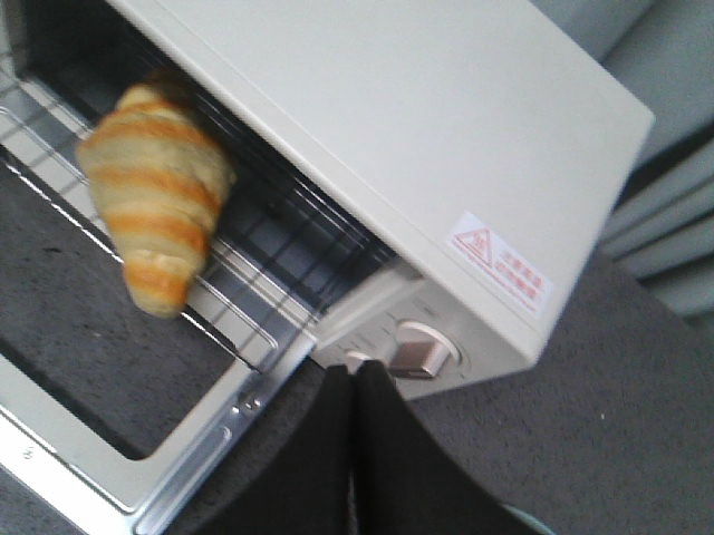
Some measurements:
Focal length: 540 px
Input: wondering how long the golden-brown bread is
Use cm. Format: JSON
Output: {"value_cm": 11.1}
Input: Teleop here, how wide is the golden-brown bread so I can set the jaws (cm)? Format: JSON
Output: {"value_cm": 7.9}
